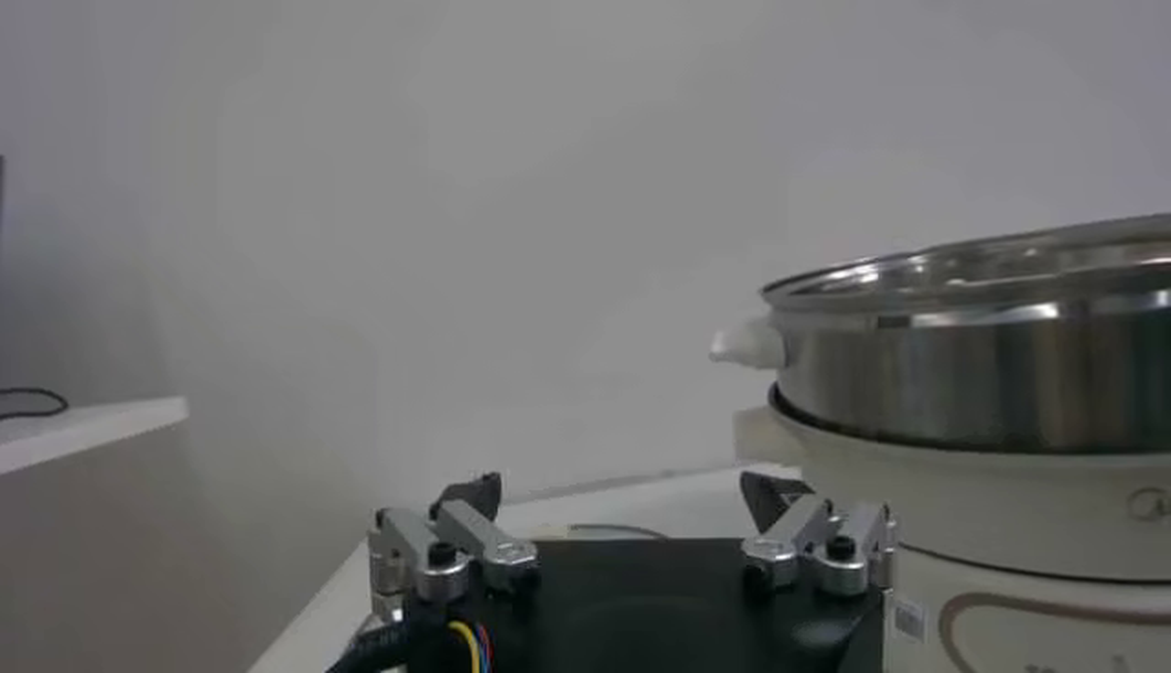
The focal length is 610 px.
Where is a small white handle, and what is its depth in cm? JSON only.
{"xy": [747, 342], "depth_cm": 36.1}
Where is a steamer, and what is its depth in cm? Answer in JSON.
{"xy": [979, 348], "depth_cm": 24.9}
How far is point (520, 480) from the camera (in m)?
0.71
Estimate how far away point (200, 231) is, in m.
0.66
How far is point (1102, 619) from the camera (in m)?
0.24
